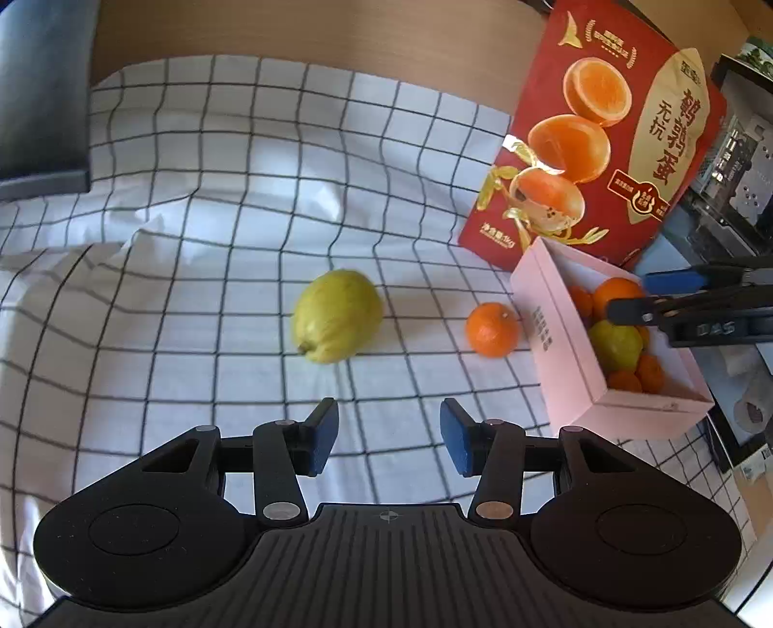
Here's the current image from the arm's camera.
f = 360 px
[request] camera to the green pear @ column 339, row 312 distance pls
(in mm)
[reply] The depth is 220 millimeters.
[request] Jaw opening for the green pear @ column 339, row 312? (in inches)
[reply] I'd say 2.5 inches.
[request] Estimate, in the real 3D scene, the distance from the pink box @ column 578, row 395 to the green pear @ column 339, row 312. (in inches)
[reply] Roughly 7.3 inches.
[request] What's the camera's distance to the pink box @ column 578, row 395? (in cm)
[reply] Looks like 24.2 centimeters.
